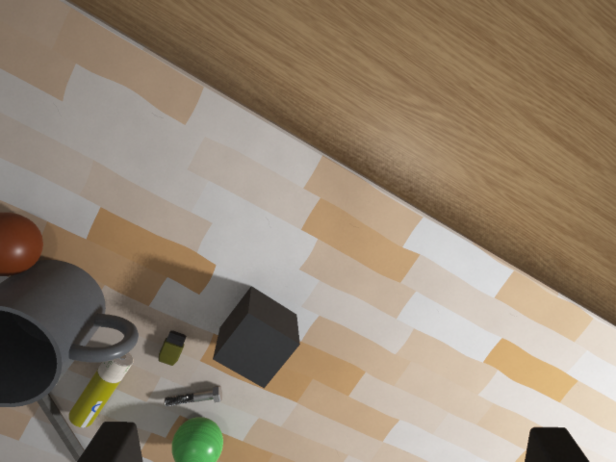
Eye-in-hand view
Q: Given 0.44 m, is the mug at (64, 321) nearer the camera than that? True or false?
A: True
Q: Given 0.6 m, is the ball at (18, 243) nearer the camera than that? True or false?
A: True
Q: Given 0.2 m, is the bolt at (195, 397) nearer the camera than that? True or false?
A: False
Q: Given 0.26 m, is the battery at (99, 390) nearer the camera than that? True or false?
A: False
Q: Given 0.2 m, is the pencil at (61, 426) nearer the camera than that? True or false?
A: False
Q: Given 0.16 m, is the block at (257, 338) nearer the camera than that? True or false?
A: False
